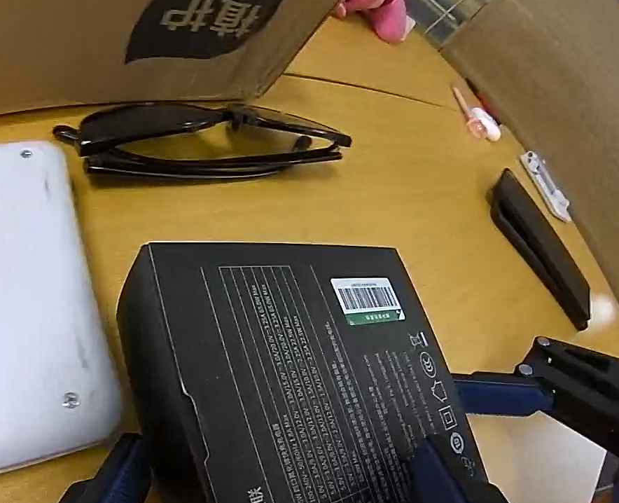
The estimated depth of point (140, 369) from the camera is 10.6 centimetres.
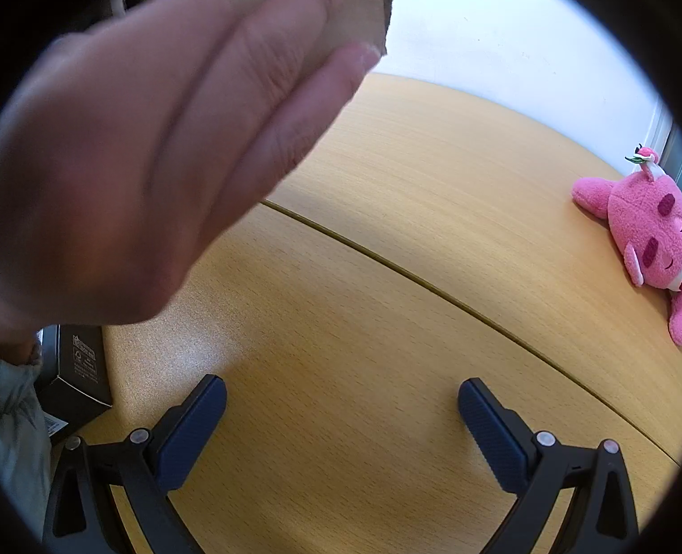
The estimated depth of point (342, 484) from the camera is 8.7 centimetres.
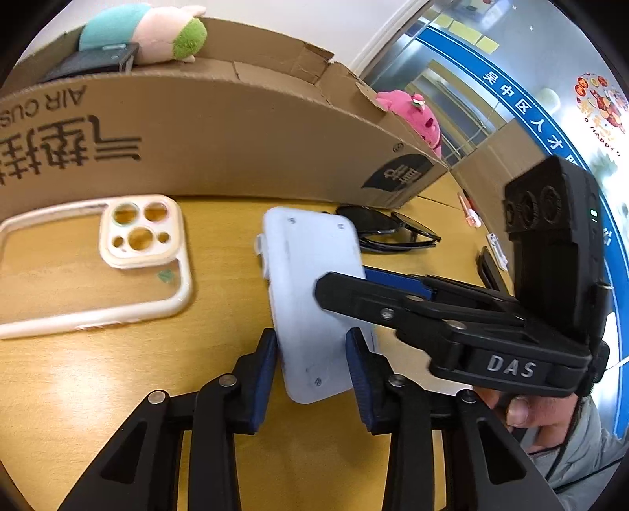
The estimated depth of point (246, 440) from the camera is 9.8 centimetres.
